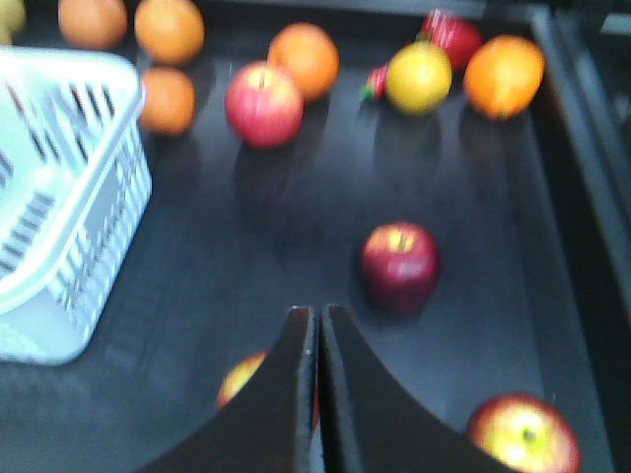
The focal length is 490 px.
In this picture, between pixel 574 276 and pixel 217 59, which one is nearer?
pixel 574 276

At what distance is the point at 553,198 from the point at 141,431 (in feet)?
1.63

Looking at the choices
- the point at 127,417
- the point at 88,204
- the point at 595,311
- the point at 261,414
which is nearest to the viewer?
the point at 261,414

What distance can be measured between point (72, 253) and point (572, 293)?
46.8 centimetres

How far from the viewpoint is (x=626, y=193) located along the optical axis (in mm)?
488

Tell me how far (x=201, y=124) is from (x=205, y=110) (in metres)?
0.03

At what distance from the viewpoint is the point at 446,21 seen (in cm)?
71.5

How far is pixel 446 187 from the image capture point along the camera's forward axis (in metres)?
0.59

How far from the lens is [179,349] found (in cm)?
45.2

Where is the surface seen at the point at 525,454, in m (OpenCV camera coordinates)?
(0.141, 0.158, 0.329)

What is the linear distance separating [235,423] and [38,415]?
42.7cm

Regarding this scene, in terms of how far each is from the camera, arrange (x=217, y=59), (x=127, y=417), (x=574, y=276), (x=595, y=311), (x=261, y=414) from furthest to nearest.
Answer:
(x=217, y=59) > (x=574, y=276) > (x=595, y=311) > (x=127, y=417) > (x=261, y=414)

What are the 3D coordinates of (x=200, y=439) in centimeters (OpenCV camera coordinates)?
(-1.5, 2.9, 6.5)

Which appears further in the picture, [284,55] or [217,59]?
[217,59]

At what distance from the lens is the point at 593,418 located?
1.375ft

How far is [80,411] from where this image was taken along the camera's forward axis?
414 millimetres

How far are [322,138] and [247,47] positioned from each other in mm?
254

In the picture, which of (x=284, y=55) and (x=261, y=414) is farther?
(x=284, y=55)

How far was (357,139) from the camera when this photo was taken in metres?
0.65

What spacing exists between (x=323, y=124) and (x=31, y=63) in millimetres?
345

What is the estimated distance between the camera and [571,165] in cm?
53.7

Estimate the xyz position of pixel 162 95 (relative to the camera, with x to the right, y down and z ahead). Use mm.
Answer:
(-185, -152, 591)

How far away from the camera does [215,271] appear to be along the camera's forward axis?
1.665 ft
